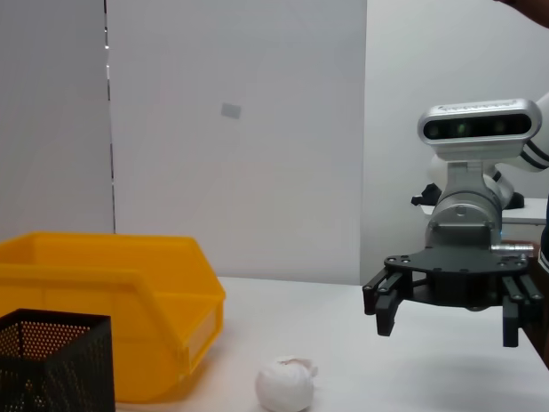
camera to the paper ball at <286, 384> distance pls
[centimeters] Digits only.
44.8

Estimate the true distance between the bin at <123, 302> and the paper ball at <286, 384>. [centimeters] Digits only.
14.9

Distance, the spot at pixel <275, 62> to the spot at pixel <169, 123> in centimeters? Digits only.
19.8

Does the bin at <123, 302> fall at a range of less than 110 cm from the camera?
Yep.

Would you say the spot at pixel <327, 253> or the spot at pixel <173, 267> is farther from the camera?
spot at pixel <327, 253>

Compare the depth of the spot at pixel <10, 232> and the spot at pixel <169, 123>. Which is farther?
spot at pixel <169, 123>

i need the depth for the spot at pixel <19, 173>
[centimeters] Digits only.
67.7

